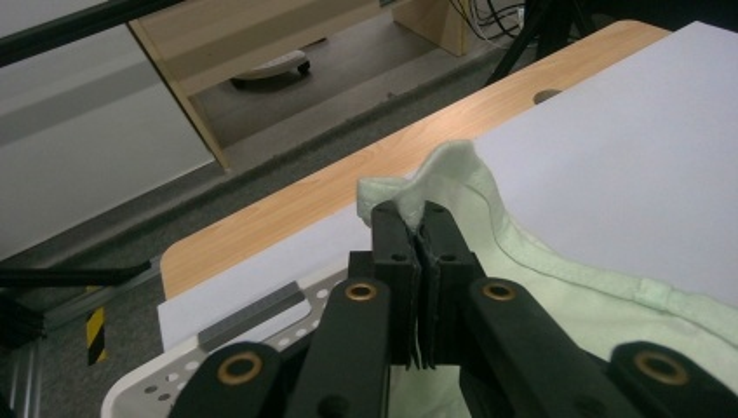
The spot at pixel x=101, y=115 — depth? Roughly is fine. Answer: Somewhere near 1121 mm.
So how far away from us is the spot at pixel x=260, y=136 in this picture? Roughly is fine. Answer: Approximately 1563 mm.
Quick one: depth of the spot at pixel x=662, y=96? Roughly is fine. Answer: 453 mm.
